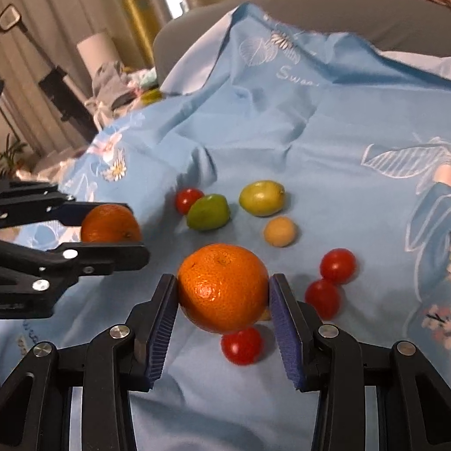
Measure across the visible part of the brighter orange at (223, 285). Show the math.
Actual size: about 4.1 cm
Edges: (219, 243), (228, 333)
Apparent size = sqrt((228 - 219)^2 + (333 - 243)^2) = 90 px
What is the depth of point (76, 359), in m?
0.065
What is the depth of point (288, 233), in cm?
22.2
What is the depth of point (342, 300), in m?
0.179
